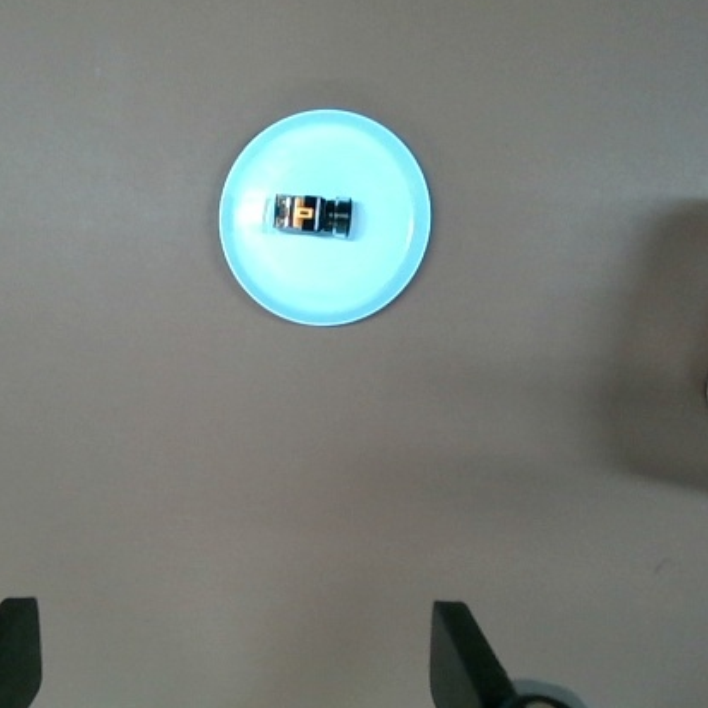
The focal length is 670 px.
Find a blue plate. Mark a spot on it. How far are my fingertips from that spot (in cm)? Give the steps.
Where the fingertips would meet: pixel (236, 637), depth ~ 16.4 cm
Blue plate: pixel (312, 280), depth ~ 60.4 cm
Forward = object depth - fingertip depth = 60.4 - 16.4 = 44.0 cm
Right of the fingertips ~ 4.2 cm
Down from the fingertips ~ -15.8 cm
Total distance = sqrt(forward**2 + right**2 + down**2) = sqrt(44.0**2 + 4.2**2 + (-15.8)**2) = 46.9 cm
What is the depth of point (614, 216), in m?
0.58
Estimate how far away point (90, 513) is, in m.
0.66
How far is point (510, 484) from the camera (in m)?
0.63
